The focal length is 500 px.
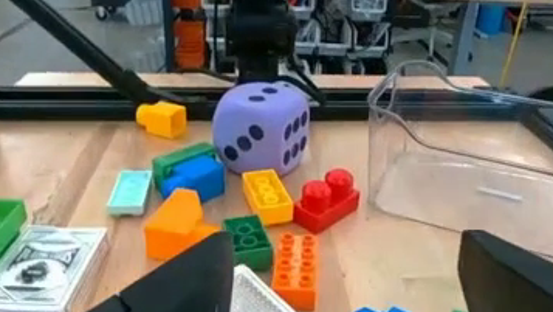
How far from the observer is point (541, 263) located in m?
0.084

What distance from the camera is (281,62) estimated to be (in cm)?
66.6

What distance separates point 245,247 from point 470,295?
30.6 centimetres

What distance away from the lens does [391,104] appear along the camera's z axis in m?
0.524

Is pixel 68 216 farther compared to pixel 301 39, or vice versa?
pixel 301 39

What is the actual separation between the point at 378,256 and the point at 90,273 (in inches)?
9.05

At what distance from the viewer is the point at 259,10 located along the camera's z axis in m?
0.587

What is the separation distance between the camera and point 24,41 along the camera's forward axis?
135.14 inches

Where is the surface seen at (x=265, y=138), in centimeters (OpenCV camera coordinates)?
(-1.0, -1.7, 49.9)

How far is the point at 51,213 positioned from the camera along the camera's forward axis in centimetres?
46.6

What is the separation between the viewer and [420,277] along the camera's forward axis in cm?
39.7

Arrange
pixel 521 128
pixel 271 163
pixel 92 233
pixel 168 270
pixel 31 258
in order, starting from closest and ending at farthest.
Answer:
pixel 168 270
pixel 31 258
pixel 92 233
pixel 271 163
pixel 521 128

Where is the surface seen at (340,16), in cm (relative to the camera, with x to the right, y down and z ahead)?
(28.0, -61.0, 219.4)

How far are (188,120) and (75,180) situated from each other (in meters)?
0.180

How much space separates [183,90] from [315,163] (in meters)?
0.236

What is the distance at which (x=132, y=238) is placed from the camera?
1.428 feet

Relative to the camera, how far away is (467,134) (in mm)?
638

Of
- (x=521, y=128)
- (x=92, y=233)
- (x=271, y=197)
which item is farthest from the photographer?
(x=521, y=128)

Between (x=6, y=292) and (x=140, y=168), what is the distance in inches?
8.46

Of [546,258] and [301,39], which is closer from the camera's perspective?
[546,258]

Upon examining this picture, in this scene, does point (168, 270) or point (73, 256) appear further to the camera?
point (73, 256)

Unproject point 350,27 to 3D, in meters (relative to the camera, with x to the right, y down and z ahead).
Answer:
(0.327, -0.562, 2.191)

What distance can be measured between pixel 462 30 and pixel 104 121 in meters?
2.257
